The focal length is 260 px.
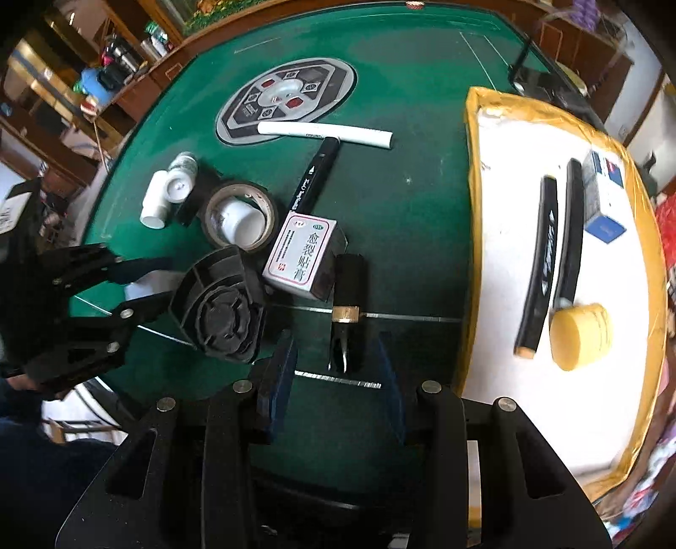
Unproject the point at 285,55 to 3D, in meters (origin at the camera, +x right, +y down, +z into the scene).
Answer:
(-0.081, -0.368, 0.313)

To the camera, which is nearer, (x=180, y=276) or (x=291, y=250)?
(x=291, y=250)

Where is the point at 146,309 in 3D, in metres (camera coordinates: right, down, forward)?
(-0.132, 0.023, 0.149)

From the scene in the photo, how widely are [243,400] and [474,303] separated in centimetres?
10.6

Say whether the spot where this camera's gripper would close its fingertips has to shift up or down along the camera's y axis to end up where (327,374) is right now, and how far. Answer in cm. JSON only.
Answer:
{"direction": "down", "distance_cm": 2.8}

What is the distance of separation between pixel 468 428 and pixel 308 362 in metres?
0.124

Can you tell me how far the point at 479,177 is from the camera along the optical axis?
0.125 metres

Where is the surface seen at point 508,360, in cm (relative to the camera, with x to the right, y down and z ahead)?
(11.0, 5.3, 13.4)

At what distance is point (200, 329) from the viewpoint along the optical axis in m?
0.137

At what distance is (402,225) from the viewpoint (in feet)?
0.595

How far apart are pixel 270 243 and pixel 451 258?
0.130 metres

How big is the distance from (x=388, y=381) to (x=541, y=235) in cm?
15.8

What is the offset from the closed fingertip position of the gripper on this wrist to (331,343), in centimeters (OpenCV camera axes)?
(-0.3, 0.4, 2.7)

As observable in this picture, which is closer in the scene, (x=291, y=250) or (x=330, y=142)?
(x=291, y=250)

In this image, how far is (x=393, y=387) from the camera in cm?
8.1

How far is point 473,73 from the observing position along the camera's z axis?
214mm

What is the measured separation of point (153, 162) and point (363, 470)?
46.3 cm

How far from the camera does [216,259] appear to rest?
150mm

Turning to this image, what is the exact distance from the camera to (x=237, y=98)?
0.969 ft

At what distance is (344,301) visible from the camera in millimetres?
158

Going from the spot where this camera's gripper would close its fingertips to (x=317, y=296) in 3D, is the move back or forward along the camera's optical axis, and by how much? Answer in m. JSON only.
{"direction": "forward", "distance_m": 0.031}

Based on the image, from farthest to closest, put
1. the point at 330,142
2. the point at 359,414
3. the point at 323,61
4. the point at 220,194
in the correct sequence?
the point at 323,61, the point at 330,142, the point at 220,194, the point at 359,414

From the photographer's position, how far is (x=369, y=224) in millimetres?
188

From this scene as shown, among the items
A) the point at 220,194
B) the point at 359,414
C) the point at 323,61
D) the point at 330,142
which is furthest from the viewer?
the point at 323,61

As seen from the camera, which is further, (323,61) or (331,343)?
(323,61)

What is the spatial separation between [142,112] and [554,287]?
1.971m

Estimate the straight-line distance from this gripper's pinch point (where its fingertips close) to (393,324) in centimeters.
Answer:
5.1
